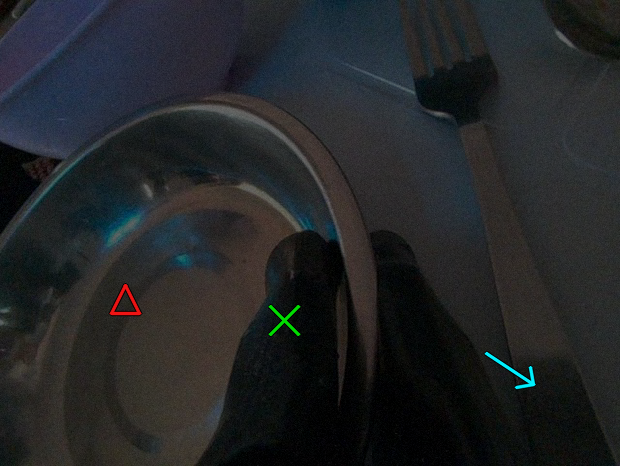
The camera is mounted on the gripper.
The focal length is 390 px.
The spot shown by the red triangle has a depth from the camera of 15 cm.
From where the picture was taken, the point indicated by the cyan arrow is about 8 cm away.
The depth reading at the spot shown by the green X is 6 cm.
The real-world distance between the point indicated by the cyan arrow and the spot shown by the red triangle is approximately 14 cm.
